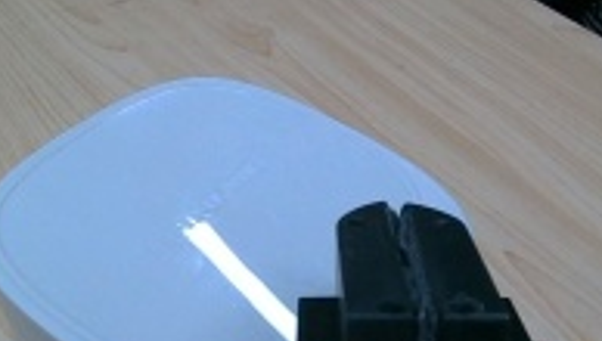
- Distance from camera: which is greater, the spot at x=271, y=66 or the spot at x=20, y=199? Reply in plain English.
- That would be the spot at x=271, y=66.
- What's the camera depth reading for the spot at x=491, y=128? Reply in plain English.
- 337 millimetres.
- Out of the spot at x=336, y=48 and the spot at x=153, y=243, which is closer in? Reply in plain English.
- The spot at x=153, y=243, it seems.
- What's the z-distance of the spot at x=271, y=131 from the camera? Reply in plain English.
- It's roughly 136 millimetres from the lens.
- How far does the camera sit from the spot at x=330, y=26? Reply in plain English.
- 403 millimetres or so.
- Tell me the distance between the spot at x=20, y=199 and the spot at x=271, y=66. Reply in plain English.
- They're about 272 millimetres apart.
- Let me check the distance from the spot at x=491, y=128 to the spot at x=153, y=243. Reply in plain English.
- Estimated: 265 millimetres.
